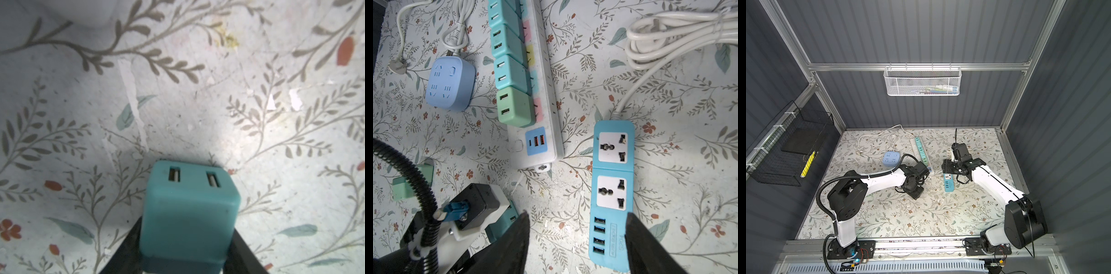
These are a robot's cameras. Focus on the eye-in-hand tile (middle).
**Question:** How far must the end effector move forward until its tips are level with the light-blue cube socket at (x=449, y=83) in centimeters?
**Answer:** 24.8 cm.

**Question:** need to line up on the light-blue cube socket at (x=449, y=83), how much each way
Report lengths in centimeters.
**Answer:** 24.5 cm to the left / 3.5 cm up.

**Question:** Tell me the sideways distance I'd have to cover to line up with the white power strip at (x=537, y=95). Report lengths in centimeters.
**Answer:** 5.7 cm to the left.

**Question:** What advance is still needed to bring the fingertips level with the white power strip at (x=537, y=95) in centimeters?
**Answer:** 16.6 cm.

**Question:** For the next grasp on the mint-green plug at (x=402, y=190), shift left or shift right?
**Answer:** Left.

